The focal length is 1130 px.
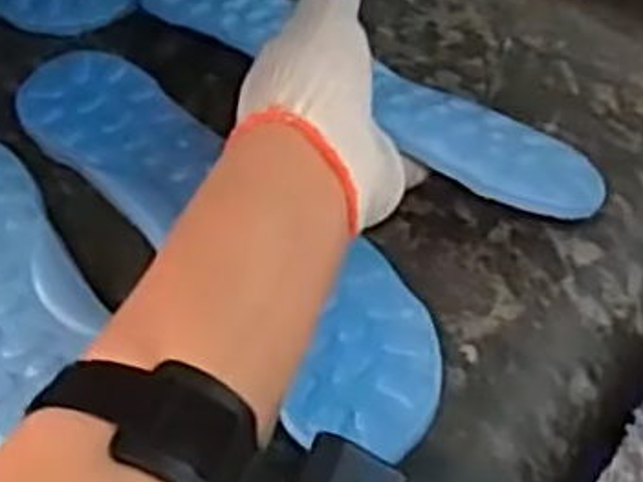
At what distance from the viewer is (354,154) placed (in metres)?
0.412

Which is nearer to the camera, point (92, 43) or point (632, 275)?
point (632, 275)

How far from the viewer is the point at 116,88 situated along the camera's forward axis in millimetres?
557

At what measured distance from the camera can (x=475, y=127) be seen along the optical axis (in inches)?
20.82

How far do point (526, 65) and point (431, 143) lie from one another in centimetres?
12.0

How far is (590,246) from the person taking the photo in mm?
521

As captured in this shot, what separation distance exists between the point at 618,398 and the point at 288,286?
0.194 metres

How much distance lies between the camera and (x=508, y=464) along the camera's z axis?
1.532ft

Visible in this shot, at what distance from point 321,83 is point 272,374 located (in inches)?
4.47

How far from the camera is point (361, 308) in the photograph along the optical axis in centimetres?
48.5

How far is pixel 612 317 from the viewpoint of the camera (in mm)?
508

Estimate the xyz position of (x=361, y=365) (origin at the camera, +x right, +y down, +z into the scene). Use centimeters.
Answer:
(1.6, 5.0, 47.0)

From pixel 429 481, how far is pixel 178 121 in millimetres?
209

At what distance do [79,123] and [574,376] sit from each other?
256 mm

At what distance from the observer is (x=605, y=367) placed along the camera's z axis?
1.637 feet

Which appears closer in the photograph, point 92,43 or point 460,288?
point 460,288

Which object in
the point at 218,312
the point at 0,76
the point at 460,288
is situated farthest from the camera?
the point at 0,76

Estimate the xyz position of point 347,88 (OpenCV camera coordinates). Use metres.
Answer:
(0.010, -0.057, 0.420)

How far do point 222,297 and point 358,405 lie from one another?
0.124 m

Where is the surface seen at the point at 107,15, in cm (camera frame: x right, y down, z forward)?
(-11.4, -12.0, 58.8)

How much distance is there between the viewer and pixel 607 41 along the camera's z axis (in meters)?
0.601

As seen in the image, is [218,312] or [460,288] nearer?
[218,312]

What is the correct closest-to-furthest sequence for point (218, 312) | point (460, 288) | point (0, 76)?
point (218, 312) → point (460, 288) → point (0, 76)
